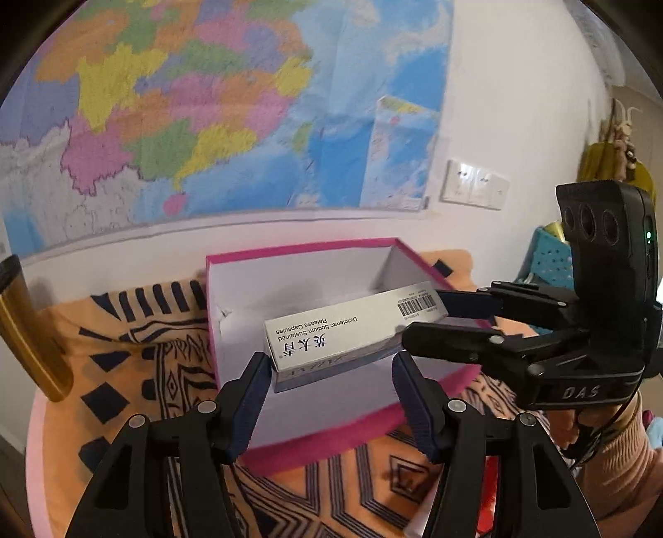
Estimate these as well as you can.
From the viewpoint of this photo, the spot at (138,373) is 244 mm away.
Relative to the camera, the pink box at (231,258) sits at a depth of 293 mm.
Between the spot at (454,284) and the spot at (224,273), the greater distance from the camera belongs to the spot at (454,284).
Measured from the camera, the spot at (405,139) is 333 mm away.
